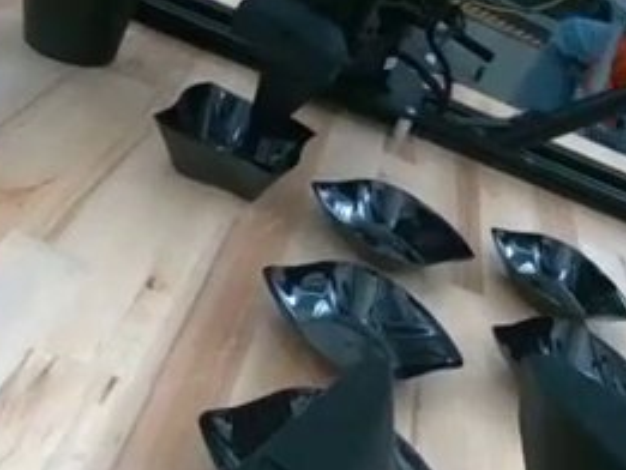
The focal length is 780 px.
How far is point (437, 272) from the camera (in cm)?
51.2
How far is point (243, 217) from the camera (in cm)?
47.7
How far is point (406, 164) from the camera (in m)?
0.629
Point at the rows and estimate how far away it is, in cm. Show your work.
Position in the image: (214, 154)
Opposite edges: (159, 111), (288, 169)
Size in pixels = √((288 - 159)² + (169 - 111)²) = 141 px
Real size ≈ 8.7 cm
Depth = focal length × real size / size in pixels = 780 × 8.7 / 141 = 48.1 cm
